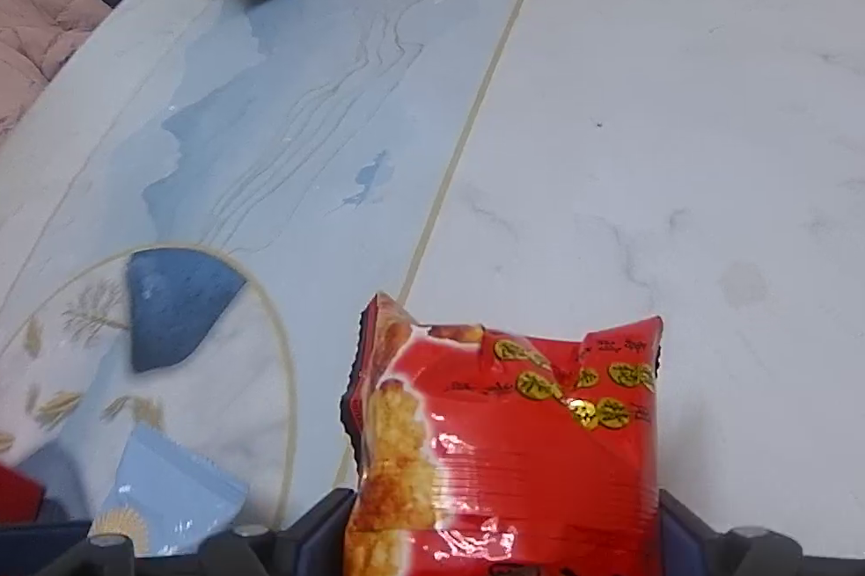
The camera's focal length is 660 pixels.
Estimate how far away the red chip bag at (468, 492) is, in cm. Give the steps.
Physical size ≈ 5.6 cm
Edge pixels: (359, 488), (656, 501)
Size in the image = √((656 − 359)² + (501 − 488)²) = 297 px
Depth = focal length × physical size ÷ size in the image = 660 × 5.6 ÷ 297 = 12.4 cm
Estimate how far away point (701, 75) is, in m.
0.294
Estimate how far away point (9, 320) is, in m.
0.326
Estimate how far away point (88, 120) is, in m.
0.418
